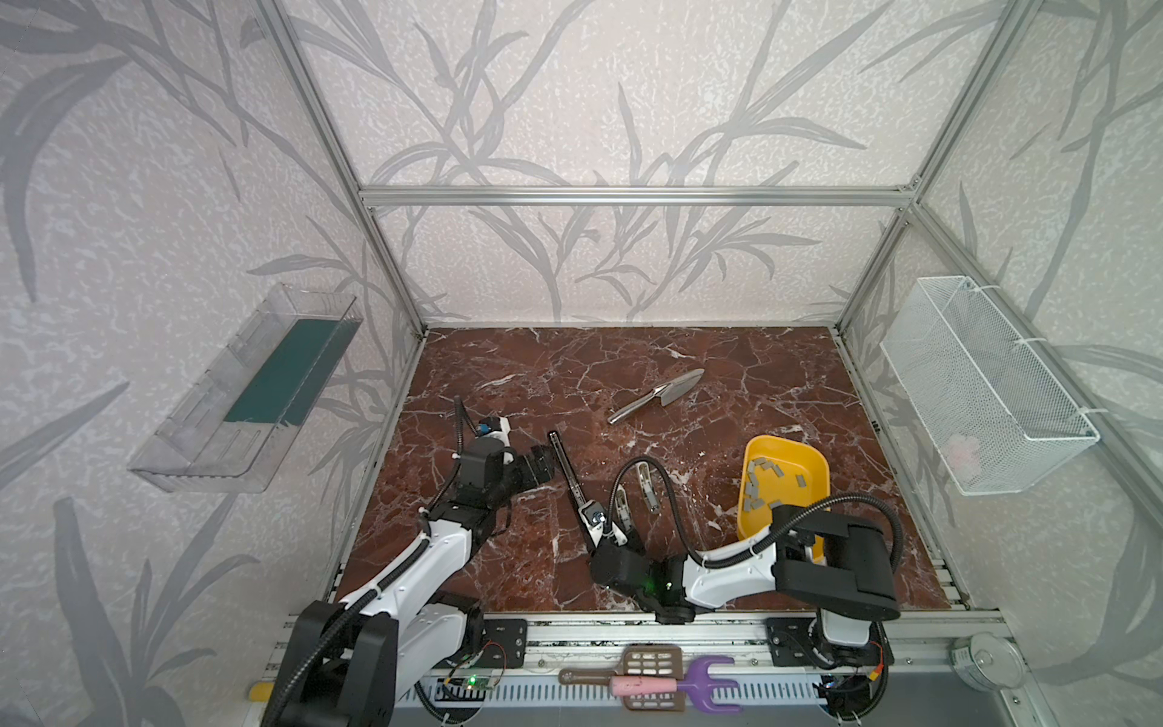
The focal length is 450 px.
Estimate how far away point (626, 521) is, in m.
0.877
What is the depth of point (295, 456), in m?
0.812
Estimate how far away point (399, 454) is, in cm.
98.9
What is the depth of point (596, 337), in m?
1.218
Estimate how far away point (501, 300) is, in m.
1.217
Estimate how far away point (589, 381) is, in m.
1.119
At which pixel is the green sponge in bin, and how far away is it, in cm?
(295, 381), 64.2 cm
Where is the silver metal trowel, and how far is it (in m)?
(669, 391), 1.081 m
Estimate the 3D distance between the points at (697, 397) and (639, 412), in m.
0.153
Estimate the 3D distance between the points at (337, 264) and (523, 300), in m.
0.440
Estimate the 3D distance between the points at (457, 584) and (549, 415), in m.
0.393
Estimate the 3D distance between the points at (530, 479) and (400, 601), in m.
0.332
